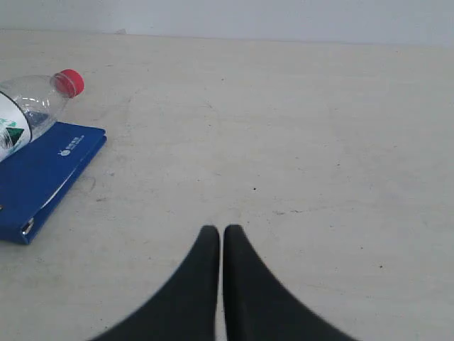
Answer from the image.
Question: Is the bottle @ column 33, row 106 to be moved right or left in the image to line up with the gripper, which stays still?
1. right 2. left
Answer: 1.

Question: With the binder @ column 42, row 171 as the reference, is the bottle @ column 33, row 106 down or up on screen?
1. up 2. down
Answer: 1.

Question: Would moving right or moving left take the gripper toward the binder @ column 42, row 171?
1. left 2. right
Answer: 1.

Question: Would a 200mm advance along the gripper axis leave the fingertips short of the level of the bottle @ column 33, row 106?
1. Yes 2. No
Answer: 1.

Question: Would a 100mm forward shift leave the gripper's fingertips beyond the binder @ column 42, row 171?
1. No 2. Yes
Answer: 1.

